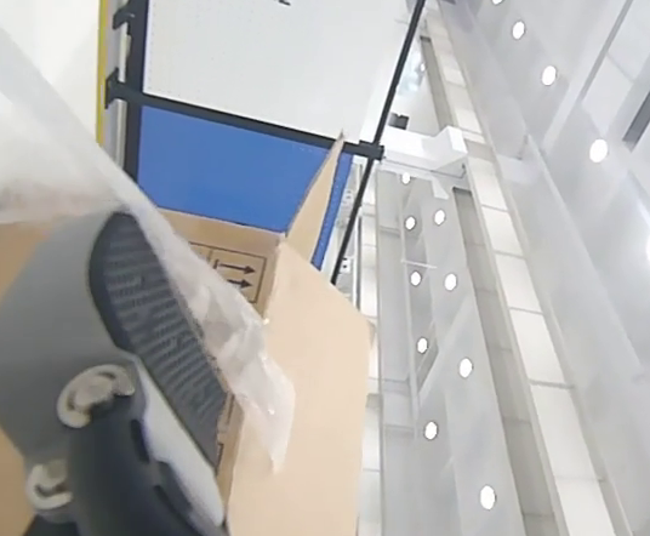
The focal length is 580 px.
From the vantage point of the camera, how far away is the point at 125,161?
2746 millimetres

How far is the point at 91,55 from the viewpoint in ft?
1.462

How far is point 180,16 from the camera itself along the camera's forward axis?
2300 mm

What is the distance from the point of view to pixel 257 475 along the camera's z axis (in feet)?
1.015

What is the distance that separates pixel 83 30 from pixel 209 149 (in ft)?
7.512

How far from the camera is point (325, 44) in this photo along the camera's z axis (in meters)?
2.308

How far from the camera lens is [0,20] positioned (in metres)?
0.317

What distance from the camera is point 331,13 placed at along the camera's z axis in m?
2.227

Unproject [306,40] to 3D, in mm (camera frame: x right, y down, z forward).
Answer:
(-79, -911, 2304)

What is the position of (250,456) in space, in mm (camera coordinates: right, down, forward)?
(-36, 94, 307)

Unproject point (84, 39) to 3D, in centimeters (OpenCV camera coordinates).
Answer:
(-16.9, -16.1, 42.6)

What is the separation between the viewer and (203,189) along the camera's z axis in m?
2.791

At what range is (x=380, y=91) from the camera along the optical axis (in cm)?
241.4
